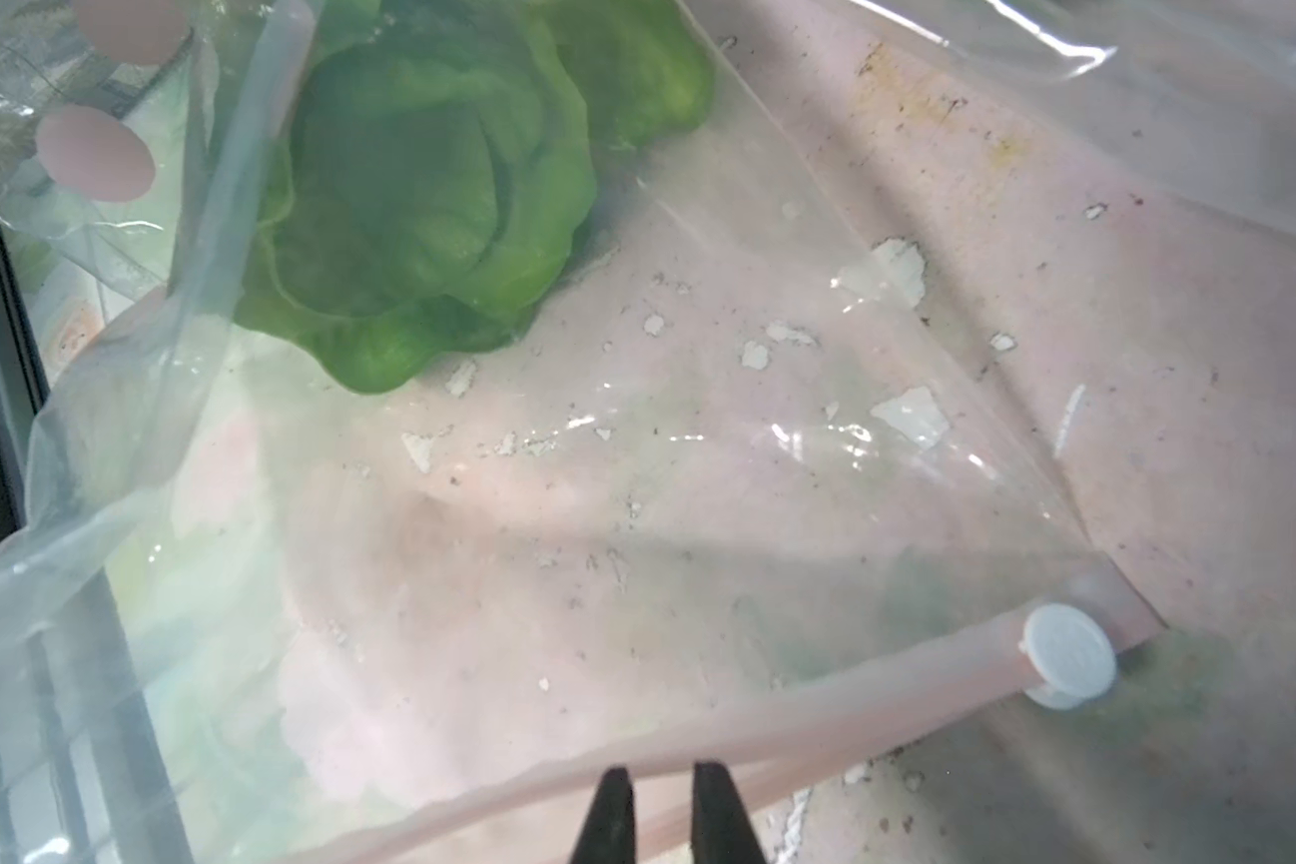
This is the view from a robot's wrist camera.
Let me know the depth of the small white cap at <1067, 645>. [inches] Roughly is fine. Roughly 5 in from the viewpoint.
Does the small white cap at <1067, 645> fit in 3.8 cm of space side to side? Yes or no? yes
